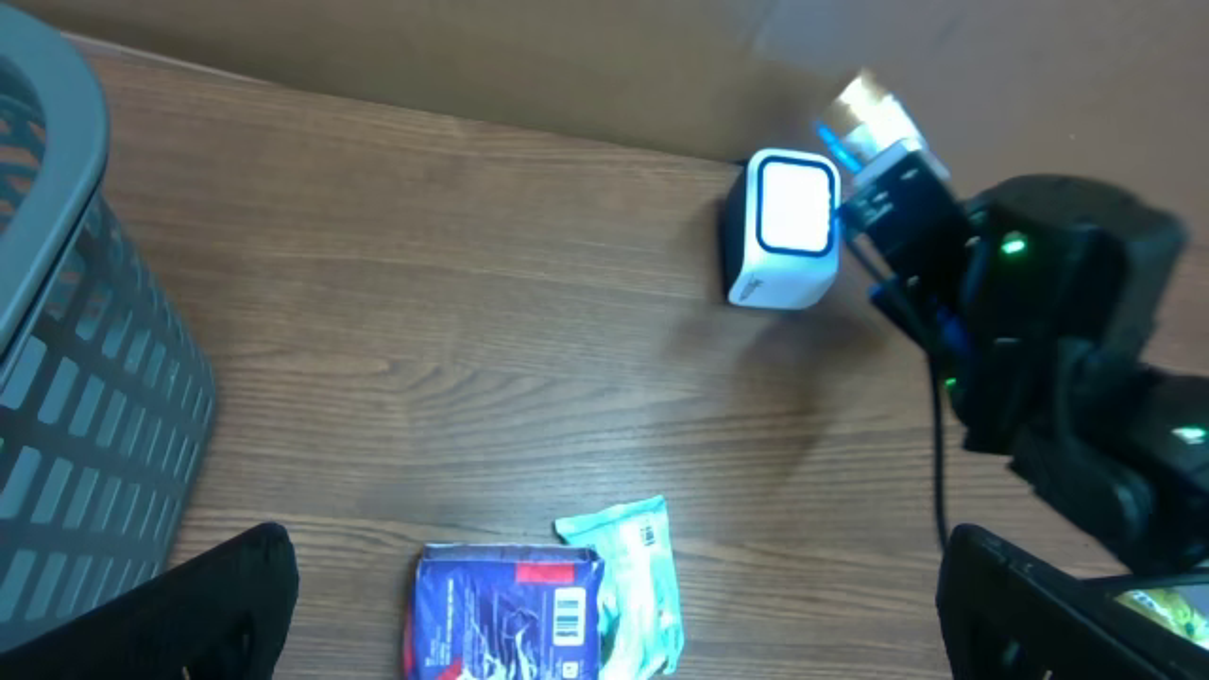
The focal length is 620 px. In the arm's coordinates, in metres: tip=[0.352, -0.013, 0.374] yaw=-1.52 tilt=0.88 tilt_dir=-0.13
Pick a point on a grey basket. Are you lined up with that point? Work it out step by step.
Grey basket: pixel (106, 376)
Going straight down, the gripper lands at: (490, 593)
Gap right in the image ≈ -0.192 m
Gap up in the image ≈ 0.089 m
Image right, in the arm's axes = (cos(yaw), sin(yaw)) = (cos(-1.52), sin(-1.52)) = (0.051, -0.999)
Image up, in the arm's axes = (-sin(yaw), cos(yaw)) = (0.999, 0.051)
Move = gap right * image right + gap up * image up = -0.192 * (0.051, -0.999) + 0.089 * (0.999, 0.051) = (0.079, 0.196) m
New position = tip + move = (0.352, -0.013) + (0.079, 0.196) = (0.431, 0.183) m
Distance to move = sqrt(0.079^2 + 0.196^2) = 0.211 m
Lined up (within 0.02 m)? 0.211 >= 0.02, so no
